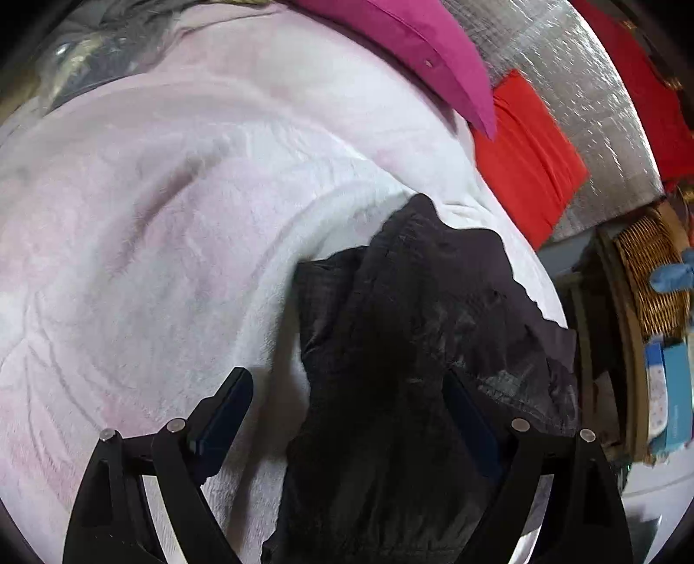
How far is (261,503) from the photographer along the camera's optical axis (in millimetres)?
105

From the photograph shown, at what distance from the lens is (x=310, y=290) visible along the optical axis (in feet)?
0.496

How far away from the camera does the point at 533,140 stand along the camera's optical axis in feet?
1.462

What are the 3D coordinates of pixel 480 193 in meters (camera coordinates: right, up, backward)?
(0.223, 0.174, -0.378)

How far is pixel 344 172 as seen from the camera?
0.231m

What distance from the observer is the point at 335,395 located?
12.4 cm

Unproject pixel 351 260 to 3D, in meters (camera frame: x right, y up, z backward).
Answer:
(0.003, 0.023, -0.164)

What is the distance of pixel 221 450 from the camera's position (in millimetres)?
72

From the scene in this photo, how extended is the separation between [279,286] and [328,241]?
58 millimetres

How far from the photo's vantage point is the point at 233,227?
0.490 ft

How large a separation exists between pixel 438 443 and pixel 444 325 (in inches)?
2.59

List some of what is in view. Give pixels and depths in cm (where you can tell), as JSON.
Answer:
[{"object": "silver quilted cover", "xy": [586, 109]}, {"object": "magenta pillow", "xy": [417, 52]}, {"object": "white fleecy blanket", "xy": [152, 239], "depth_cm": 11.9}, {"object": "wicker basket", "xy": [648, 267]}, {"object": "red folded cloth", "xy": [529, 165], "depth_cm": 46.9}]

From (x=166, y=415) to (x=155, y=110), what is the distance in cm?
23.7

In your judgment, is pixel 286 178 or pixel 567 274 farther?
pixel 567 274

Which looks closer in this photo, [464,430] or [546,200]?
[464,430]

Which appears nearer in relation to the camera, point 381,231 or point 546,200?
point 381,231

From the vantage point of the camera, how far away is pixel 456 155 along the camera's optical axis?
0.301 meters

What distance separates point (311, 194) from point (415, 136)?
0.180m
